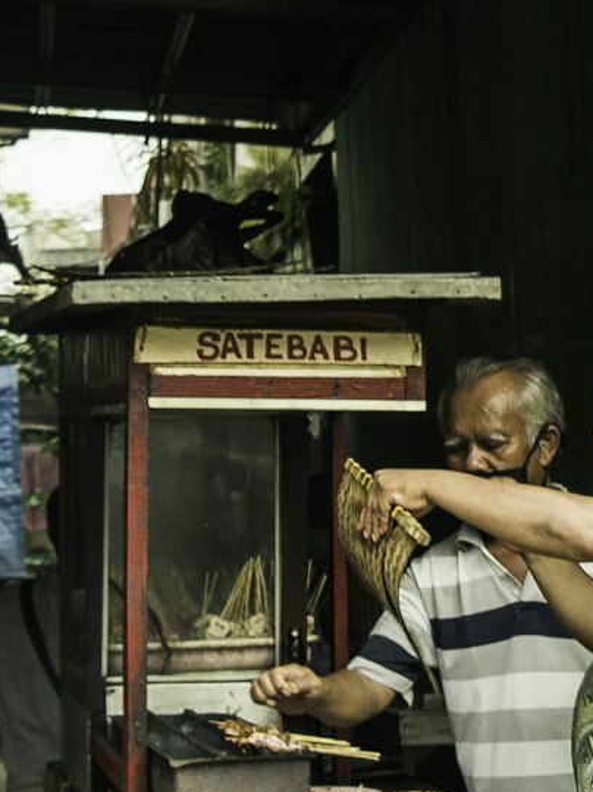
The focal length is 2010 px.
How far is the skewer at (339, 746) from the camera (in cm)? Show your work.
Edge pixels: (287, 741), (381, 755)
Physical span ≈ 22.7 cm
Apparent span = sqrt((381 - 287)^2 + (755 - 741)^2) = 95 px
Depth = focal length * physical span / apparent span = 2010 * 22.7 / 95 = 480.3 cm
